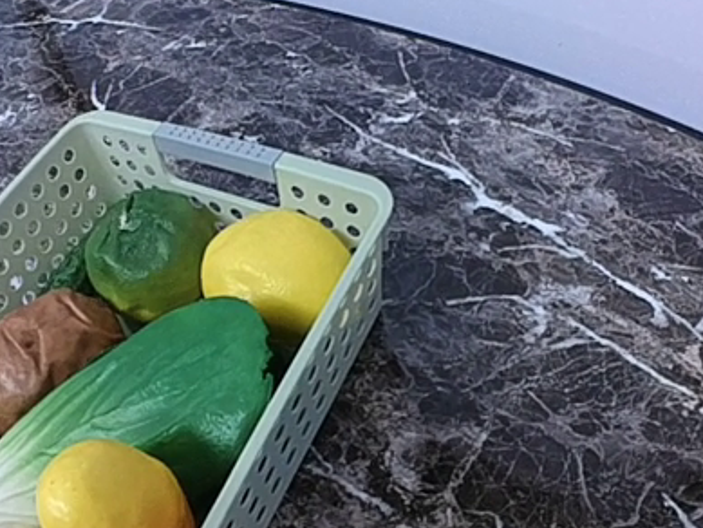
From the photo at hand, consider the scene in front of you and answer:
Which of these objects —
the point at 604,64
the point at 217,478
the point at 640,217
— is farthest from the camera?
the point at 604,64

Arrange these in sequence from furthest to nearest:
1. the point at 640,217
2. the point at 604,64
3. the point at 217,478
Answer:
the point at 604,64, the point at 640,217, the point at 217,478

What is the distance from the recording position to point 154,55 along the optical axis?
1.733 feet

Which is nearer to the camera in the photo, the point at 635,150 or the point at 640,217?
the point at 640,217

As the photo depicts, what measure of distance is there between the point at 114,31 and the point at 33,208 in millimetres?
319

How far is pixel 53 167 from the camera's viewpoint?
0.33 m

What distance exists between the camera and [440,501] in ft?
0.89

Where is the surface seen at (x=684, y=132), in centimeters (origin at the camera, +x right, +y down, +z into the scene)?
(25.9, -10.6, 43.1)

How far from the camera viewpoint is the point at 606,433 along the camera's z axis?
0.926 ft

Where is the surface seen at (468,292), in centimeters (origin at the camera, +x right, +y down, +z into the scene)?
(6.5, 1.5, 34.1)

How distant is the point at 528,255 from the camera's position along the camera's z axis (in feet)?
1.16

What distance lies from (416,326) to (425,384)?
0.115 ft

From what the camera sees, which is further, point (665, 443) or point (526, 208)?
point (526, 208)

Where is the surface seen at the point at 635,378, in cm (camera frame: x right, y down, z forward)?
(14.9, 5.9, 29.8)

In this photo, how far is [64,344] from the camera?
0.914ft

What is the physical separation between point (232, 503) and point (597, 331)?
0.710 ft

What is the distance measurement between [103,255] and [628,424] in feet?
0.93

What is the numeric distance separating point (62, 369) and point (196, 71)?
31.1 cm

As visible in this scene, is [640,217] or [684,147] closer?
[640,217]

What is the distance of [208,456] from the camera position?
22.3 centimetres

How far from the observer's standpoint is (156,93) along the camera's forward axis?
0.49 metres

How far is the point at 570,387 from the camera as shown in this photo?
30.0 centimetres

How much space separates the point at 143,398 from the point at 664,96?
0.43 meters
